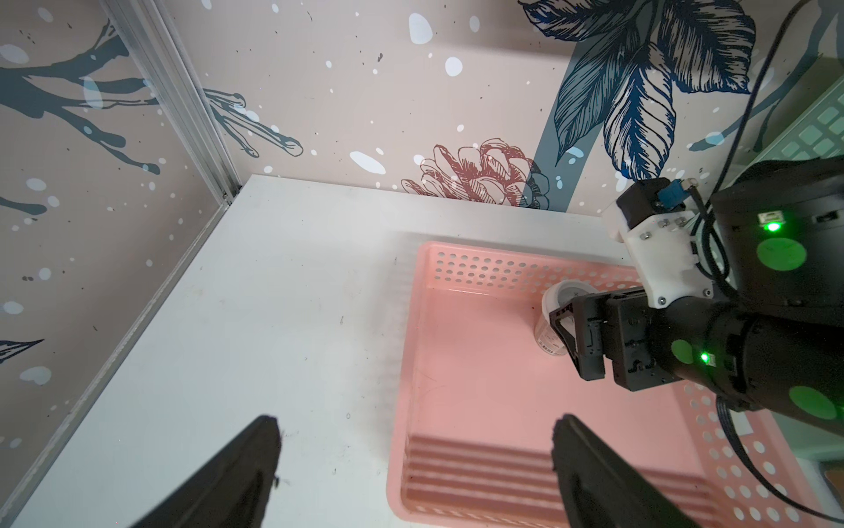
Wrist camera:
Q1. Please report the left/right offset of the pink basket @ (479, 271) from the gripper.
A1. Right 8.2 centimetres.

Q2. Along the direction of approach, how far does the pink basket @ (479, 271) lie ahead of the tips?
A2. Around 27.9 centimetres.

